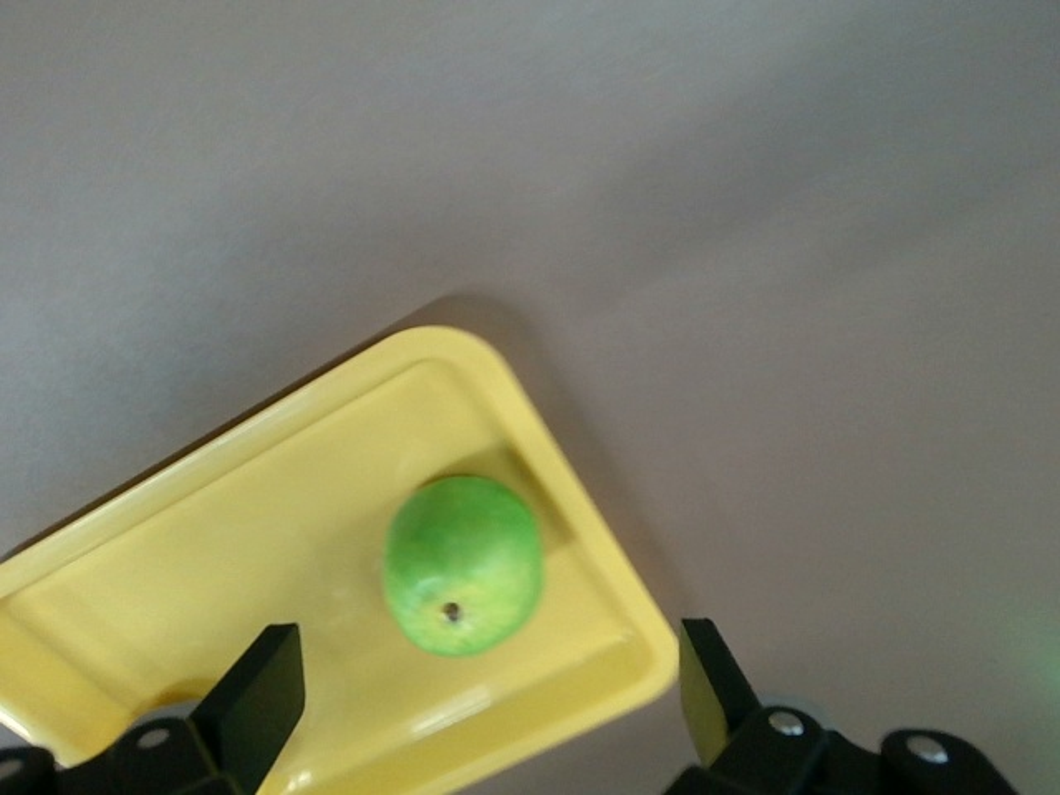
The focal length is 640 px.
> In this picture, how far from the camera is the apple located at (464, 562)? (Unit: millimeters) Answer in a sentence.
The range from the camera to the apple located at (464, 562) is 279 millimeters.
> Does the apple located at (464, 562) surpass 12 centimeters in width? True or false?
False
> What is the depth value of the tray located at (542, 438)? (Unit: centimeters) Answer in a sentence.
The tray located at (542, 438) sits 29.5 centimeters from the camera.
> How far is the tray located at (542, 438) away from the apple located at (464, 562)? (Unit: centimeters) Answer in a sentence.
The vector from the tray located at (542, 438) to the apple located at (464, 562) has a length of 6.5 centimeters.
